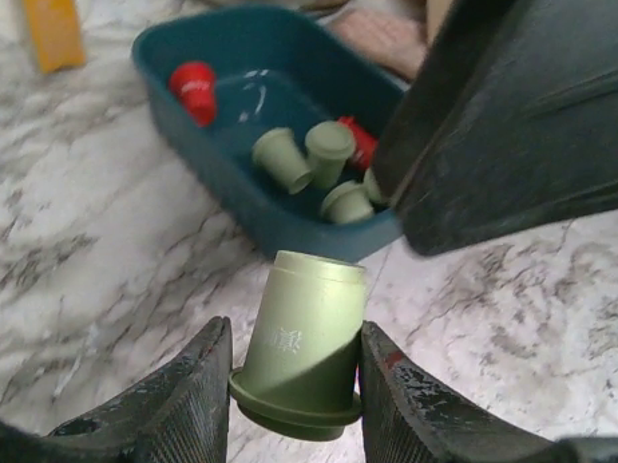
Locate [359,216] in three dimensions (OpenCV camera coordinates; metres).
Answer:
(0.034, -0.010, 0.361)

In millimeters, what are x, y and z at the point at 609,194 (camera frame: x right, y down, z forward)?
(61, -7, 107)

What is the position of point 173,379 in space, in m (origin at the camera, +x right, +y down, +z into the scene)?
(-0.026, 0.028, 0.097)

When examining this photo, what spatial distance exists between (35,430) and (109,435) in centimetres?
23.8

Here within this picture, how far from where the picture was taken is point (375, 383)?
10.4 centimetres

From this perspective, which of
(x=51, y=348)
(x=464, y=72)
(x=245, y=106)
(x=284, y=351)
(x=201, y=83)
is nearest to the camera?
(x=284, y=351)

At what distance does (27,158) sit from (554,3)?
38.5 centimetres

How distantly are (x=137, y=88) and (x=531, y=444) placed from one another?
0.461 meters

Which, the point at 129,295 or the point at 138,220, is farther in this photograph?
the point at 138,220

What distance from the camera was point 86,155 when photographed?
1.314 ft

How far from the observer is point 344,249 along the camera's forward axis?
32.4 cm

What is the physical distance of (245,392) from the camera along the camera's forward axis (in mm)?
125

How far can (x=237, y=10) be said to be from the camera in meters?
0.448

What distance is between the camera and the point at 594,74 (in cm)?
10.4

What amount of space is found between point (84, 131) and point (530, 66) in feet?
1.263

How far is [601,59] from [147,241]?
0.306 metres

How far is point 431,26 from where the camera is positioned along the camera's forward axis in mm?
566

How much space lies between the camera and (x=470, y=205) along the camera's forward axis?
0.370ft

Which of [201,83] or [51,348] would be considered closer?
[51,348]

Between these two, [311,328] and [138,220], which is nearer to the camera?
[311,328]

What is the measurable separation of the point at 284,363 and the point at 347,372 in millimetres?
17

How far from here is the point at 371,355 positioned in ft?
0.369

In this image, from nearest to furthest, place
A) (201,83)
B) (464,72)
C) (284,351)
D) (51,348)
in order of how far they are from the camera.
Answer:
(284,351) → (464,72) → (51,348) → (201,83)
